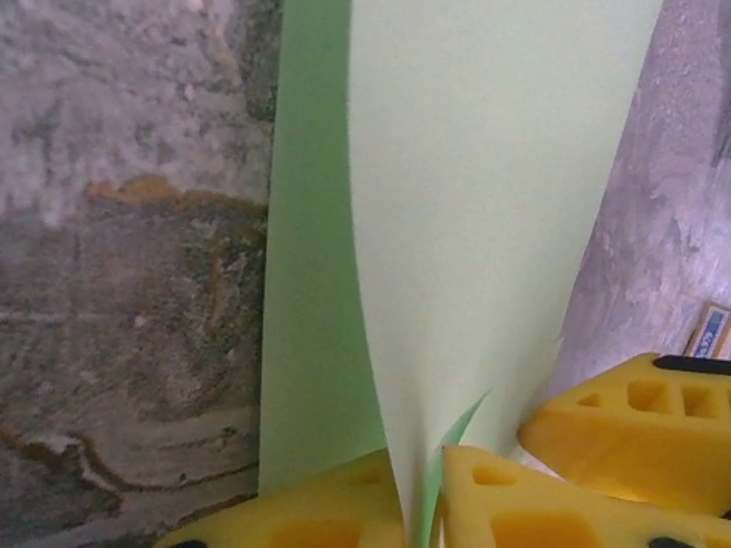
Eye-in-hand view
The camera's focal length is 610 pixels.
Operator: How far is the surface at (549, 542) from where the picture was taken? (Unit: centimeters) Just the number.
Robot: 7.0
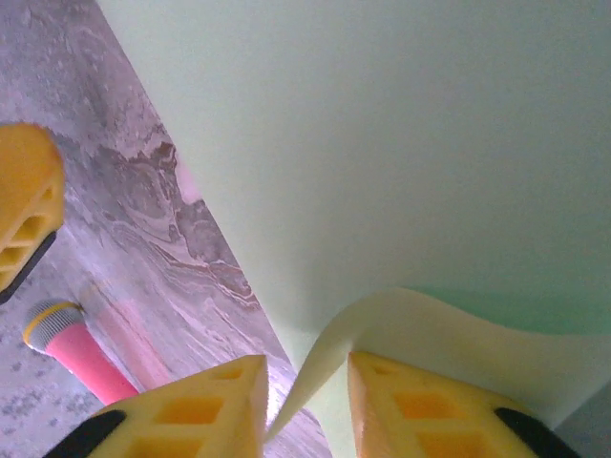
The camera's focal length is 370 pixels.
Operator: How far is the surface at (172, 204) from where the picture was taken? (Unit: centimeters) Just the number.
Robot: 12.6
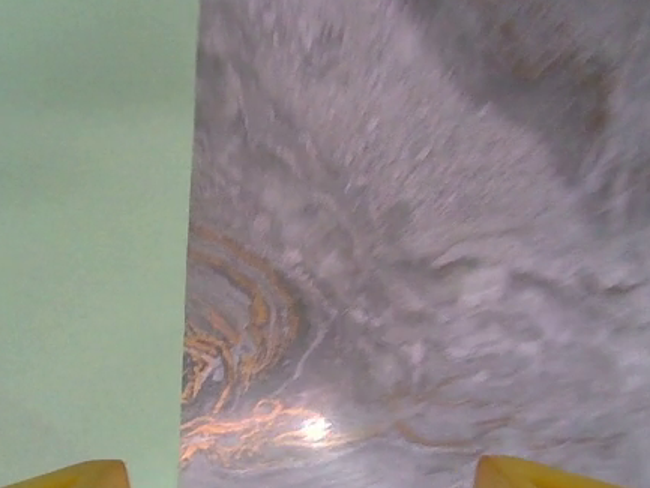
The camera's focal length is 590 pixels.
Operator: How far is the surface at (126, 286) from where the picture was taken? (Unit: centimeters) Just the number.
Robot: 16.0
